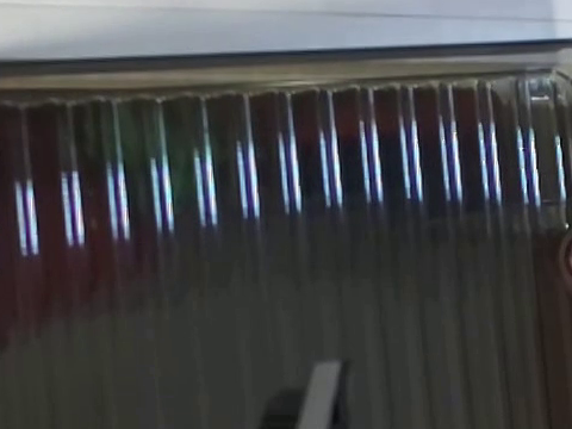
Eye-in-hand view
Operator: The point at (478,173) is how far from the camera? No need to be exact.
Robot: About 27 centimeters
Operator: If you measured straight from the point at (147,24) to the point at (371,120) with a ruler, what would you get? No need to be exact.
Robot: About 7 centimeters
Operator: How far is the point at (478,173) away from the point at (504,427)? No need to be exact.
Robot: About 8 centimeters
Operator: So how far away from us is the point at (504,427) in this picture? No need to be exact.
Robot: About 26 centimeters
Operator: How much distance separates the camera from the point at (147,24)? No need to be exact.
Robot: About 26 centimeters
